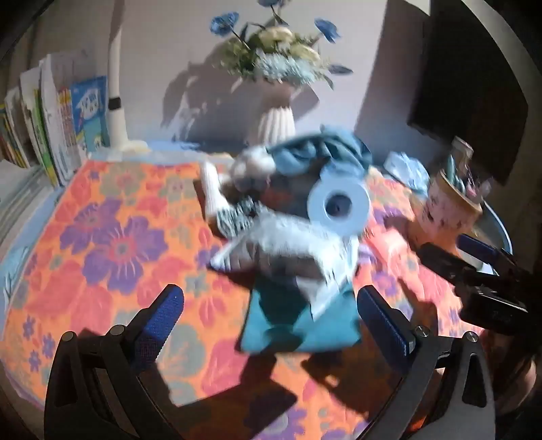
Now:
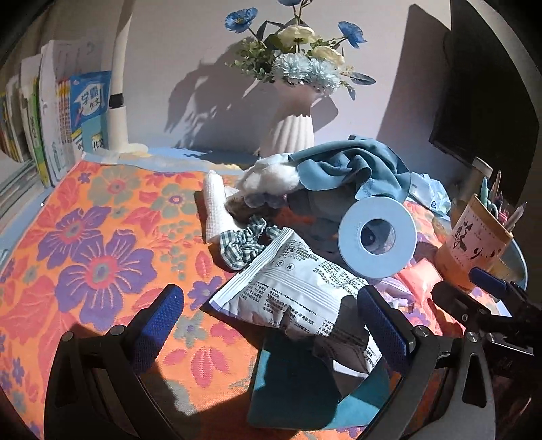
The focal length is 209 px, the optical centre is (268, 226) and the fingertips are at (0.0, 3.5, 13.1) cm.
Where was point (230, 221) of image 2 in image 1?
[224, 202]
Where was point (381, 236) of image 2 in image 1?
[344, 208]
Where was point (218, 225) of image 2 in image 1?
[215, 206]
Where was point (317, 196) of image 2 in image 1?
[293, 178]
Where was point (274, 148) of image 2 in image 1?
[259, 137]
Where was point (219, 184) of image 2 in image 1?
[213, 172]
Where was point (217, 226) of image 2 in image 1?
[213, 206]
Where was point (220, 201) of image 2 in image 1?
[215, 186]
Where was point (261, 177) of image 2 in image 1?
[246, 166]
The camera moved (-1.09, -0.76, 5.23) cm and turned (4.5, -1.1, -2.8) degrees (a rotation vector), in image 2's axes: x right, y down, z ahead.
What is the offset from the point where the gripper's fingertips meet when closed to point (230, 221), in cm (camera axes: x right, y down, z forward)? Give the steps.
Same point in image 1: (224, 202)
Lens distortion: small
With the camera's turn undone = (224, 202) rotated by (-4.5, 1.1, 2.8) degrees = (229, 217)
Shift in y = 217 - 221 = -4 px, too small to triangulate
Depth ≈ 20.2 cm
Right of the camera = (x - centre x) · depth / focal length = (230 - 268) · 20.2 / 209 = -3.7 cm
Down from the camera = (y - centre y) · depth / focal length = (221 - 226) · 20.2 / 209 = -0.5 cm
Offset = (right, down, depth) - fingertips = (-3.7, -0.5, 20.2) - (0.0, 3.5, 13.1) = (-3.7, -4.0, 7.1) cm
Between the fingers? no
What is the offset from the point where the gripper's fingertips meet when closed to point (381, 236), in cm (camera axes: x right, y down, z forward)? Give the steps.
Same point in image 1: (344, 208)
Lens distortion: too large to triangulate
Depth ≈ 16.6 cm
Right of the camera ≈ 10.0 cm
Down from the camera ≈ 0.9 cm
Offset = (right, down, depth) - fingertips = (10.0, 0.9, 16.6) - (0.0, 3.5, 13.1) = (10.0, -2.6, 3.5) cm
Between the fingers? no
